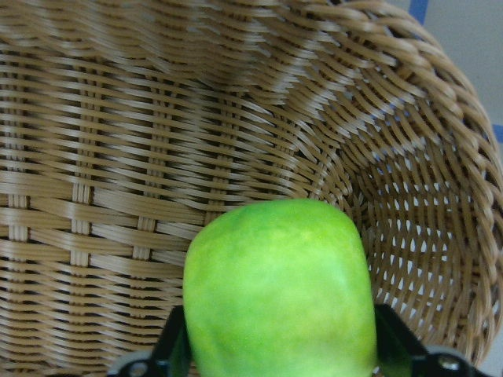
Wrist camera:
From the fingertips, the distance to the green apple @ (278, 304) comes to 1.4 inches.
